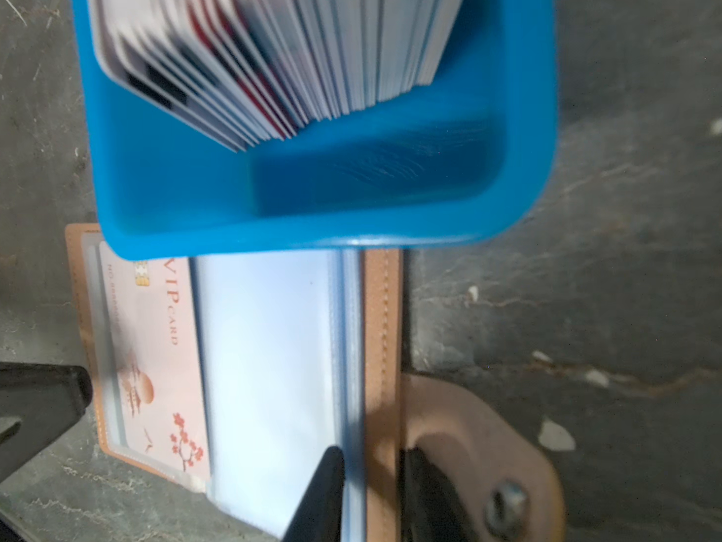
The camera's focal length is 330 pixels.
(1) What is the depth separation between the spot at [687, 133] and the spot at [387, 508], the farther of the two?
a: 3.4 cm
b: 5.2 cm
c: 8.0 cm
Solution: a
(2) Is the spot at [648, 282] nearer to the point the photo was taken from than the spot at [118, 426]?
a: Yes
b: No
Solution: a
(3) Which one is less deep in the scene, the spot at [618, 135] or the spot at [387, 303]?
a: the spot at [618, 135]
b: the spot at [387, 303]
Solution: a
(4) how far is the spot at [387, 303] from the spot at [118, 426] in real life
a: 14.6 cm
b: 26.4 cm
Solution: a
